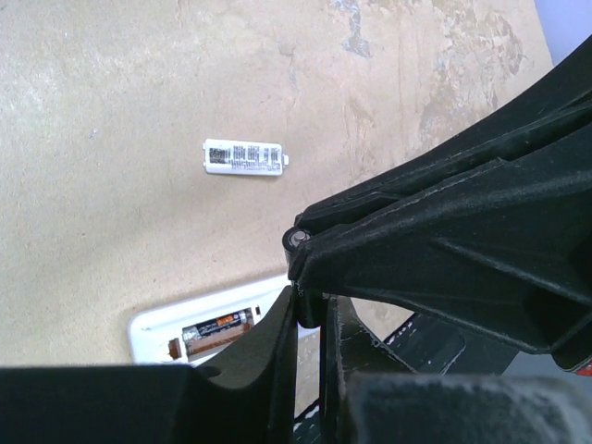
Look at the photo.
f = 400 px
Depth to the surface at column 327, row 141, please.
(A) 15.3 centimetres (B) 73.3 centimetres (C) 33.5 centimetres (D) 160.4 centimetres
(C)
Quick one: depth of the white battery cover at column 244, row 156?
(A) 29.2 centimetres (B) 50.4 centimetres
(A)
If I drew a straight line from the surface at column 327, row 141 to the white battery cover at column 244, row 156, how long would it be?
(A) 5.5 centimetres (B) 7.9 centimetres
(B)
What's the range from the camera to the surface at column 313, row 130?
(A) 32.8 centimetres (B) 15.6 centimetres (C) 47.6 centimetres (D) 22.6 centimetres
(A)
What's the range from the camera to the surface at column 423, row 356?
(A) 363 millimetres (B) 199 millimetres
(A)
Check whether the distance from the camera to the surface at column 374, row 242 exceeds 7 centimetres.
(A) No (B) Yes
(B)
